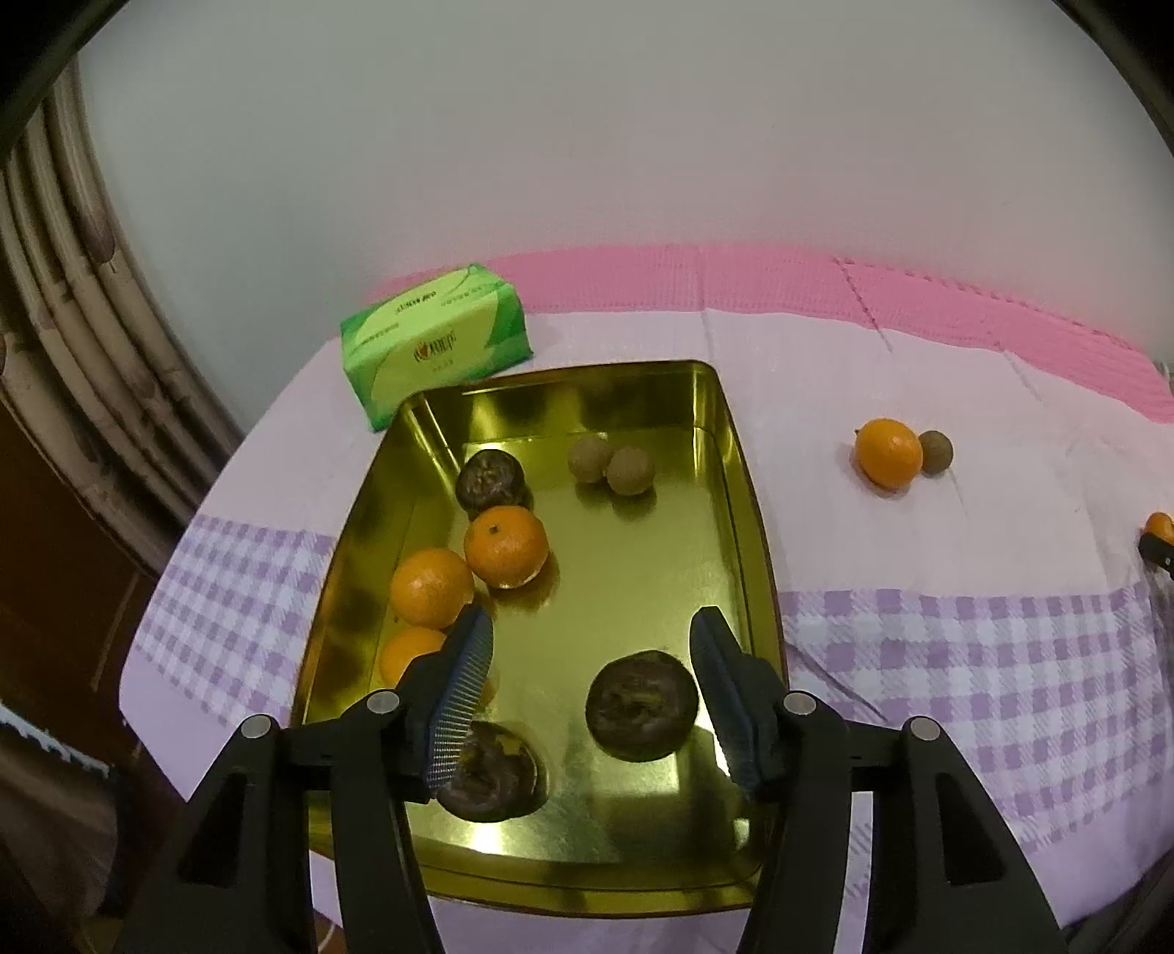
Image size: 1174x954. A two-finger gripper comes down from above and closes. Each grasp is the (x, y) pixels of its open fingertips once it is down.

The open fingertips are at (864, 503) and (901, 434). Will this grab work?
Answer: Yes

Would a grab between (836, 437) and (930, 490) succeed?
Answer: Yes

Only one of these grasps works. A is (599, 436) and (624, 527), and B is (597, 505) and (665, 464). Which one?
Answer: B

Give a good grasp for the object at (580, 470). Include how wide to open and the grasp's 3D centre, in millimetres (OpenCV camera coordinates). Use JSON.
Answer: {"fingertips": [[558, 459], [670, 495]], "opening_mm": 66, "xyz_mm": [12, -11, 238]}

